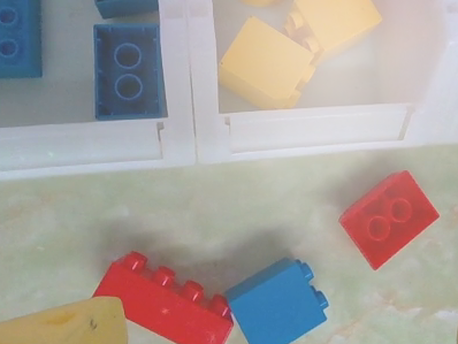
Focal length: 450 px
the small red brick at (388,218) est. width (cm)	4.6
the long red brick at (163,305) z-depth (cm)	20.8
